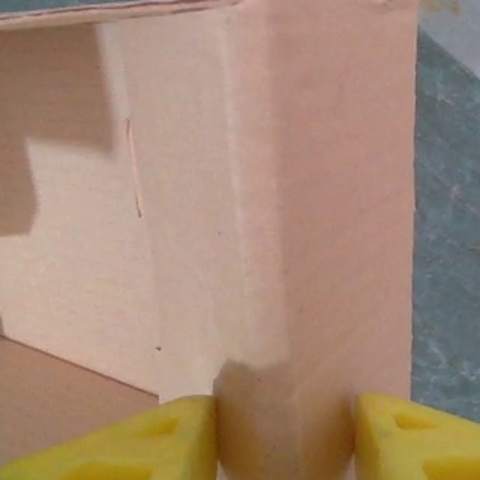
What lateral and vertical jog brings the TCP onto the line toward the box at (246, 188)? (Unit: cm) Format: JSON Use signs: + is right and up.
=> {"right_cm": -0.5, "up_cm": 4.1}
